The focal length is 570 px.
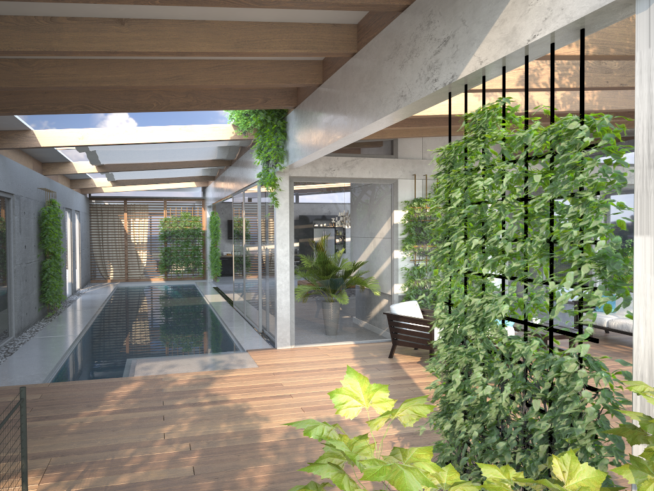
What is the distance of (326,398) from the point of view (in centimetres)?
612

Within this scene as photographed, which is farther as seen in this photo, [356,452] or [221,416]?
[221,416]

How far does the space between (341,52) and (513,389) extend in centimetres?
337

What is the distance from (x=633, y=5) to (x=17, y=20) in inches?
166

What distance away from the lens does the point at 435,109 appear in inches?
272

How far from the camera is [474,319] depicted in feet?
10.7

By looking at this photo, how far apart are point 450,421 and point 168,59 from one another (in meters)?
4.38

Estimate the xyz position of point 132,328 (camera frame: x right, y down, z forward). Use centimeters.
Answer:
(-384, 163, 1117)

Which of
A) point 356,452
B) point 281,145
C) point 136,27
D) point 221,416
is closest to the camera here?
point 356,452

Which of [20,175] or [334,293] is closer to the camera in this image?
[334,293]

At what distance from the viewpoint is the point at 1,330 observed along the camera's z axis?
29.9 ft

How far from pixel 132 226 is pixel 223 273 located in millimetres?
4077

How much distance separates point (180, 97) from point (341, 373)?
396 cm

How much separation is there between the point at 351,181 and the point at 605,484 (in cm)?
692

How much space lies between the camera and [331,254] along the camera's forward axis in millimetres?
8967

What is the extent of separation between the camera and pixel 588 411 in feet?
7.88

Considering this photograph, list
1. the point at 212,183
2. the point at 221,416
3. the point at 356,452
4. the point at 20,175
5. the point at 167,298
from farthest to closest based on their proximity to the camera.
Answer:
1. the point at 212,183
2. the point at 167,298
3. the point at 20,175
4. the point at 221,416
5. the point at 356,452

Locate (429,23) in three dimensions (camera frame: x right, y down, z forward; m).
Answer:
(0.67, -1.46, 3.72)

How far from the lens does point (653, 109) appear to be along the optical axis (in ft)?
6.91

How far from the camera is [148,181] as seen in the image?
17.4 metres

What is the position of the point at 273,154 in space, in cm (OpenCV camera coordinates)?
(-74, -125, 779)

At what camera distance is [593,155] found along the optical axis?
10358mm
